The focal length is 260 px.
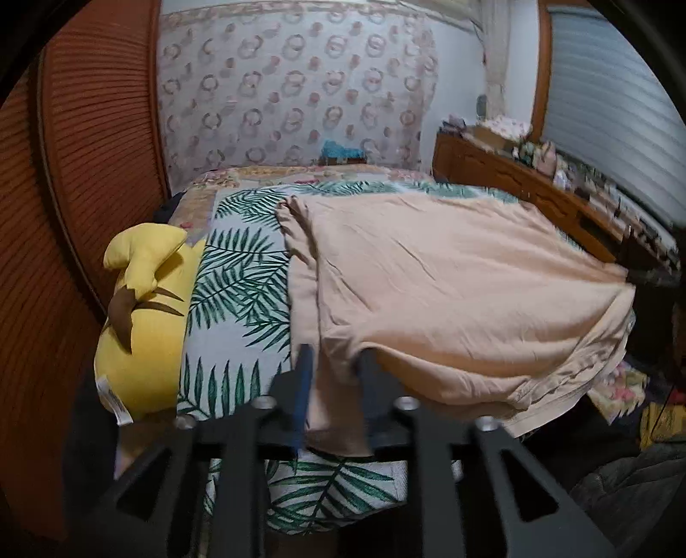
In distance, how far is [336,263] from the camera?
24.4cm

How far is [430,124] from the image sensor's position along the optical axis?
1.929m

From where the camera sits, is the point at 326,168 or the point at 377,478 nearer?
the point at 377,478

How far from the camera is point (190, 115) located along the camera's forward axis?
147.9cm

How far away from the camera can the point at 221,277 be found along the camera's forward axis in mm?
254

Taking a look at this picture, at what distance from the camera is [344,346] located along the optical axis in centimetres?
13.8

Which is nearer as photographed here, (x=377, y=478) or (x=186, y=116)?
(x=377, y=478)

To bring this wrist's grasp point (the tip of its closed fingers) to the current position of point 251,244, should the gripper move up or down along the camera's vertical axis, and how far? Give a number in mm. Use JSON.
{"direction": "up", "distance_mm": 89}

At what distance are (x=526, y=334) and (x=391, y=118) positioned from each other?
2249 millimetres

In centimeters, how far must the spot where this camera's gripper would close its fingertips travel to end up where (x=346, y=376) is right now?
1.2

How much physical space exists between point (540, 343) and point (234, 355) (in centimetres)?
23.5

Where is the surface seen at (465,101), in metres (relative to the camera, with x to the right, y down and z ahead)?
(1.193, -1.730, 1.787)

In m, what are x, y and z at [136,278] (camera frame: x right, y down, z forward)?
(-0.301, -0.017, 0.319)

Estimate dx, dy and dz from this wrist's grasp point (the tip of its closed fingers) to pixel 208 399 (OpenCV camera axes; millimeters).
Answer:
(-89, 42, 28)

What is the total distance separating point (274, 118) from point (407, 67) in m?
1.171

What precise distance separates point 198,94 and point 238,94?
1.043 feet

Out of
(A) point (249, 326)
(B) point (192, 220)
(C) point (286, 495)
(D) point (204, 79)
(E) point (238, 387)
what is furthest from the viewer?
(D) point (204, 79)

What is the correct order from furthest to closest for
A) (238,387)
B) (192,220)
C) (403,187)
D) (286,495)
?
(192,220) → (403,187) → (238,387) → (286,495)

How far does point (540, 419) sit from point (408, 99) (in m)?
2.366

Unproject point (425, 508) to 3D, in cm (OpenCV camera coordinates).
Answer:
(1.9, 4.7, 4.0)

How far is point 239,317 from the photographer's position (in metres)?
0.217

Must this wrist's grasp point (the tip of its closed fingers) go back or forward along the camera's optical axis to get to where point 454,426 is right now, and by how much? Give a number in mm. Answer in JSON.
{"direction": "back", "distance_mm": 61}

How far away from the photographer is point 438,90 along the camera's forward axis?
1.709m

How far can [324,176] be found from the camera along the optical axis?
1.290 metres

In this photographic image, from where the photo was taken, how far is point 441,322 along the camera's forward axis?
15.7cm

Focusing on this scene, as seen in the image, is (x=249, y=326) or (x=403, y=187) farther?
(x=403, y=187)

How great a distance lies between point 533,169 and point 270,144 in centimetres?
197.9
